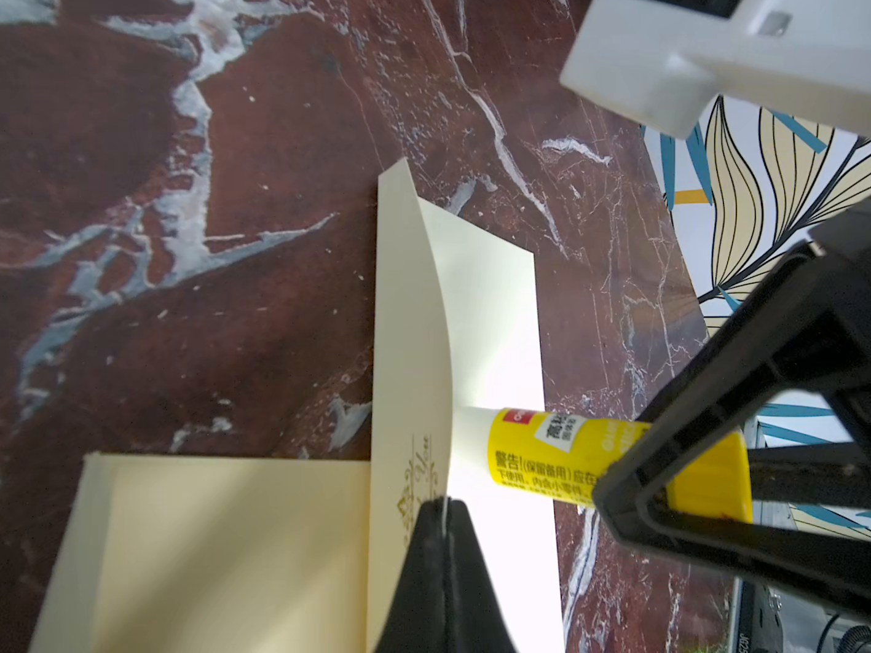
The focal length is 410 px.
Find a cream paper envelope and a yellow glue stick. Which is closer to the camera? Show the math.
Cream paper envelope: at (211, 556), depth ≈ 10.2 cm
Yellow glue stick: at (551, 451), depth ≈ 12.8 cm
Comparison: 10.2 < 12.8
Answer: cream paper envelope
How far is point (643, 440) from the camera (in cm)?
10.4
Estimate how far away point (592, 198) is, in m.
0.324
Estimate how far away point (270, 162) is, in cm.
13.8
